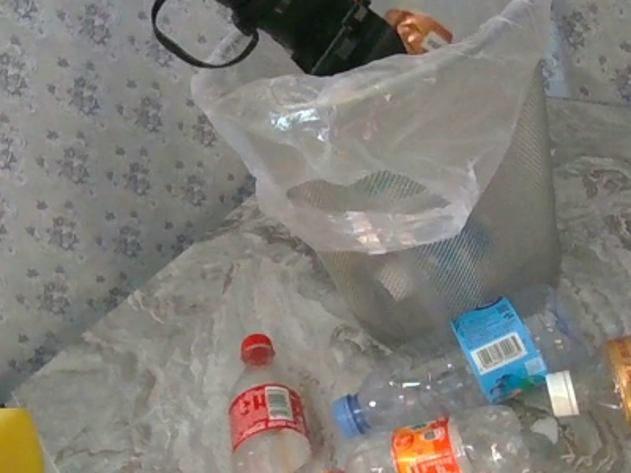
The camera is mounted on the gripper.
Q1. If the gripper was sweeping leftward in the camera view to line up with the red-label bottle at (268, 418) and stopped now, which describes its error, stopped short or overshot?
A1. Stopped short.

Q2. If the red-label bottle at (268, 418) were mistakenly moved to exactly where the blue-label bottle at (500, 347) is, would it shift to the left or right?
A2. Right.

Q3. To crop the red-label bottle at (268, 418) out of the photo while keeping the blue-label bottle at (500, 347), which edge should you trim from: bottom or top?
A3. Bottom.

Q4. If the gripper closed right now aiming at the orange-label bottle at (437, 465), on which side of the gripper, from the camera's view, would the orange-label bottle at (437, 465) be left behind, left or right?
A4. Right.

